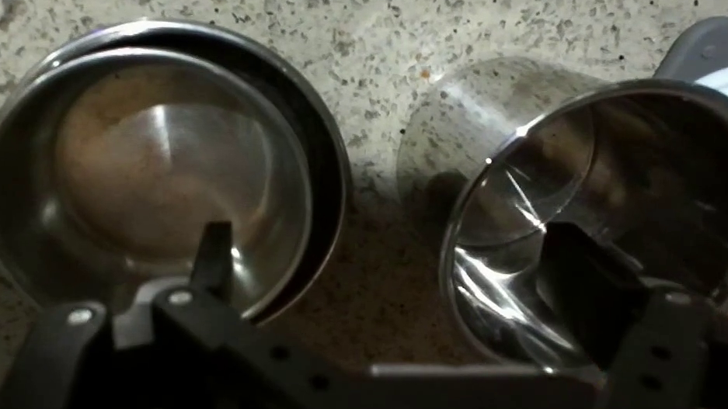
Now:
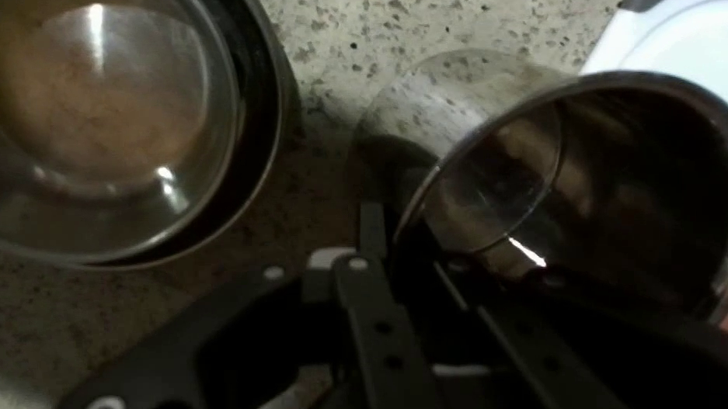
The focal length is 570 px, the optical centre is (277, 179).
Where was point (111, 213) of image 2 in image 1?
hidden
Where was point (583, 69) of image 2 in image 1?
hidden
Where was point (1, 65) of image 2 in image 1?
[80, 159]
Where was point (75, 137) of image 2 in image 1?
[145, 221]
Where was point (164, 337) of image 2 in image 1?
on the gripper
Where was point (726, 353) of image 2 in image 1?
on the gripper
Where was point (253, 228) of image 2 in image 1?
[307, 296]
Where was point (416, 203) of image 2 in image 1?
moved
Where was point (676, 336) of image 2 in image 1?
on the gripper
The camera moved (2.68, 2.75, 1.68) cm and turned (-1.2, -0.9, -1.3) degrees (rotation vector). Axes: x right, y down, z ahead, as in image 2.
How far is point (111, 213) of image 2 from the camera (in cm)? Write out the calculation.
In image 1: hidden, so can't triangulate
Estimated depth ~ 21.8 cm
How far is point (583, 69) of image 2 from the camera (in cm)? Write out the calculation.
In image 1: hidden, so can't triangulate
Estimated depth ~ 22.3 cm
